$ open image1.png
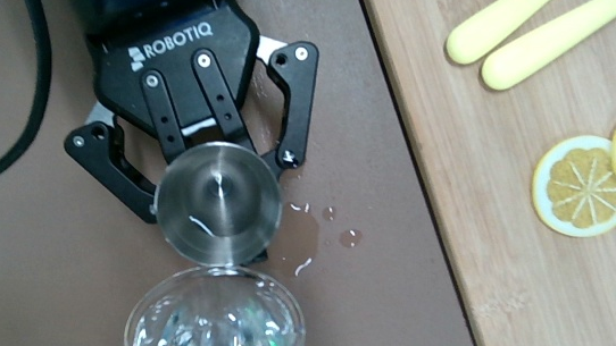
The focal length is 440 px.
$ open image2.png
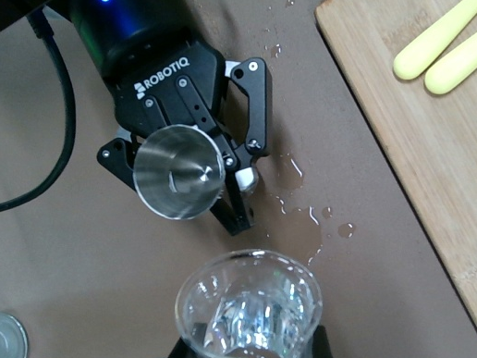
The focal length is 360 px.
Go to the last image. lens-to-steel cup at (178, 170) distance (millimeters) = 177
